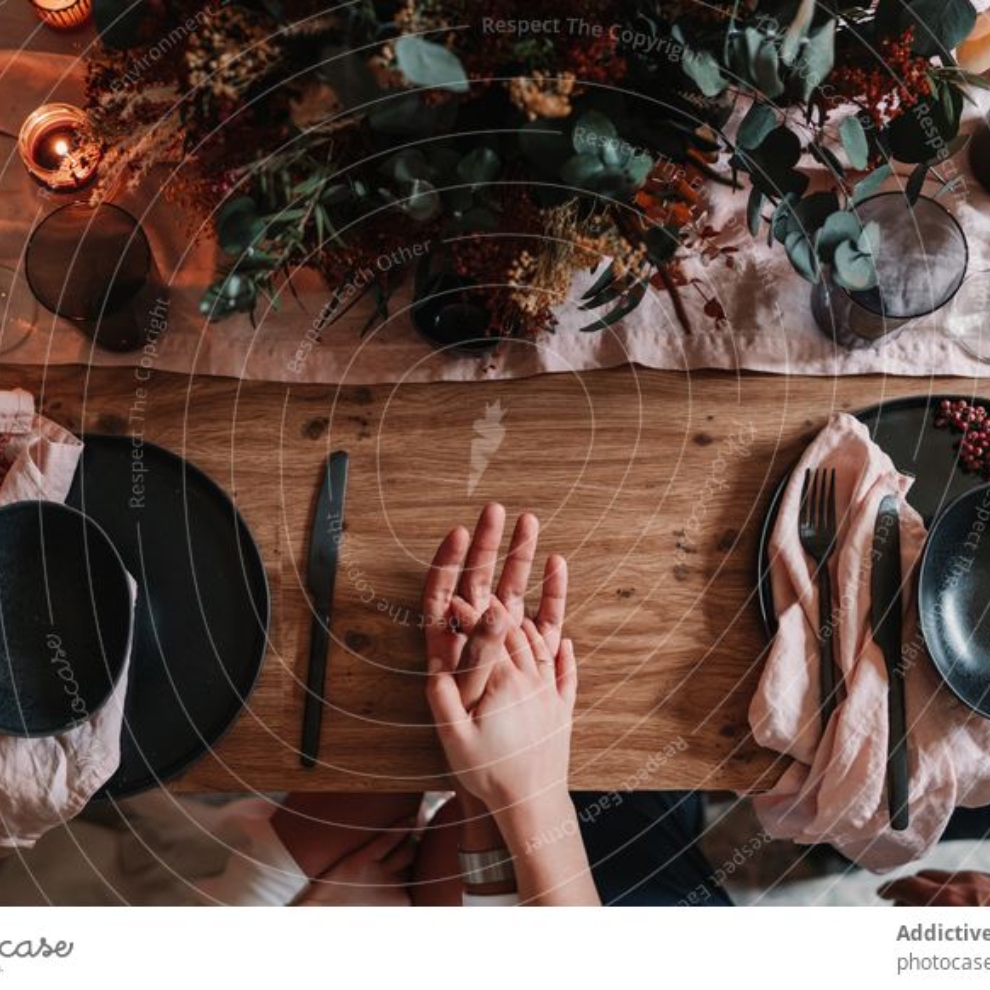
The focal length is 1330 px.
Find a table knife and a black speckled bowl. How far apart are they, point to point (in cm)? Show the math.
Table knife: pixel (893, 655), depth: about 85.6 cm
Black speckled bowl: pixel (26, 620), depth: about 86.0 cm
Difference across the image: about 56.0 cm
Depth difference = 86.0 - 85.6 = 0.4 cm
Total distance = sqrt(difference across the image^2 + depth difference^2) = sqrt(56.0^2 + 0.4^2) = 56.0 cm
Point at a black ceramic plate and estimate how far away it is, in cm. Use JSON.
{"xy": [950, 483], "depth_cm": 88.9}
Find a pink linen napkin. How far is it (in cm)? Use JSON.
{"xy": [859, 720], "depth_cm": 84.5}
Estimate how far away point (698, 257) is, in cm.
92.2
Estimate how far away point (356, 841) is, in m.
1.093
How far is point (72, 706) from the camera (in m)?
0.844
